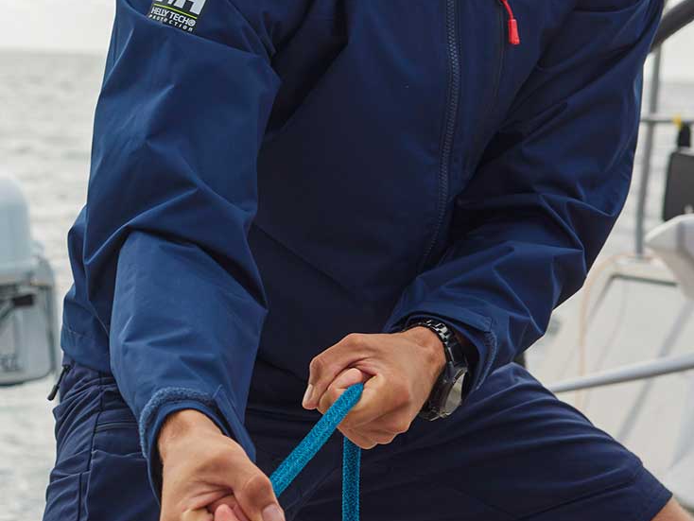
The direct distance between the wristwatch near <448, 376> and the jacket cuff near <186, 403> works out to 0.3 m.
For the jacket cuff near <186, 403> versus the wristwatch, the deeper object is the wristwatch.
